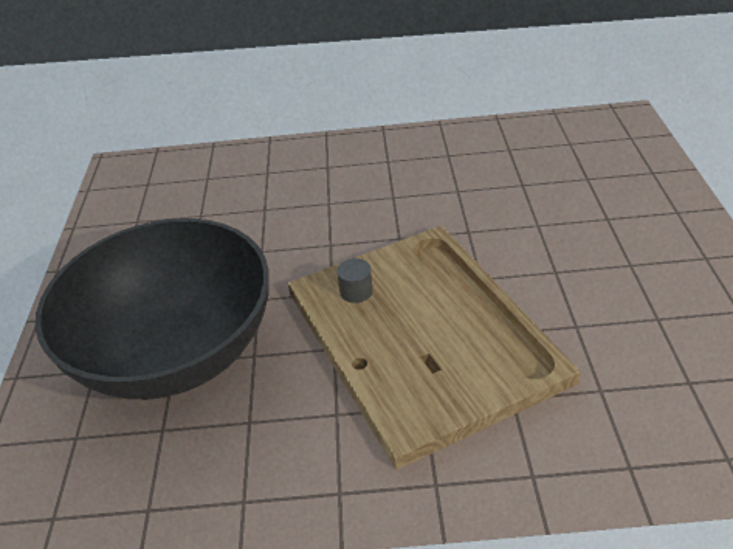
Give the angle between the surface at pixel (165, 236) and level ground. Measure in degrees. 75 degrees.
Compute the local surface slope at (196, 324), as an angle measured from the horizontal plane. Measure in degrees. 0 degrees.
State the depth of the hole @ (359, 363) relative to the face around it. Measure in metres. 0.007m.
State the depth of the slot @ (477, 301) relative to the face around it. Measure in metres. 0.008m.
